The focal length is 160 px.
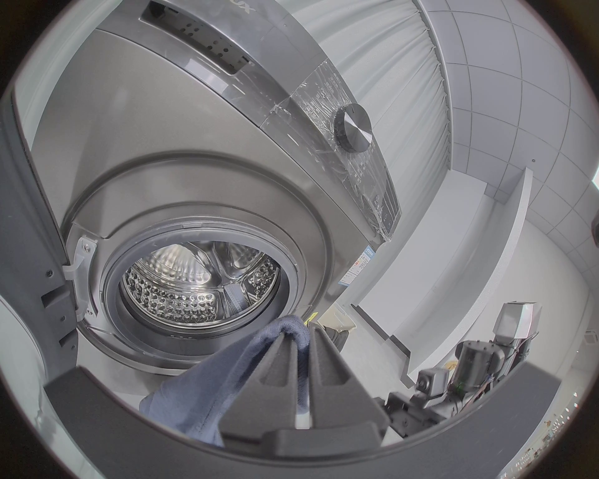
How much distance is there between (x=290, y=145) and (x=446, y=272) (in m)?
2.80

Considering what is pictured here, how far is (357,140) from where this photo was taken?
167 millimetres

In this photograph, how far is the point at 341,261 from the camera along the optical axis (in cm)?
31.7

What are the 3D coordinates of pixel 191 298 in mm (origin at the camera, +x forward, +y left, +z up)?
(462, 363, -200)

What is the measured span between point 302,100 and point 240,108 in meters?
0.06

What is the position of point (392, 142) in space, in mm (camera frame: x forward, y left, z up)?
(1009, -703, 729)

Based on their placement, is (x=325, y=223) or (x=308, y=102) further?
(x=325, y=223)

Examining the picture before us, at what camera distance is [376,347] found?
1589mm

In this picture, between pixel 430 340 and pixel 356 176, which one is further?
pixel 430 340

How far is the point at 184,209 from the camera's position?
0.461 ft

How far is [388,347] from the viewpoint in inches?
70.09

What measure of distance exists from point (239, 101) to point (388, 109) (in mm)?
1239

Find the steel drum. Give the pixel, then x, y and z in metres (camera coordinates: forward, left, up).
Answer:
(186,280), at (0.457, 0.372, -0.136)

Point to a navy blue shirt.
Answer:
[208, 390]

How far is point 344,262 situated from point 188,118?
1.070 ft

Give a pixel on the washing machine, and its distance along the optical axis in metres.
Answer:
[186,136], 0.103 metres

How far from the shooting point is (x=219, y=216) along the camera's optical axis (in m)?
0.16

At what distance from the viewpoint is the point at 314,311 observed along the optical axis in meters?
0.37

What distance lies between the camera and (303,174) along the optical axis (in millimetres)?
175

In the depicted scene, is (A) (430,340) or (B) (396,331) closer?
(A) (430,340)
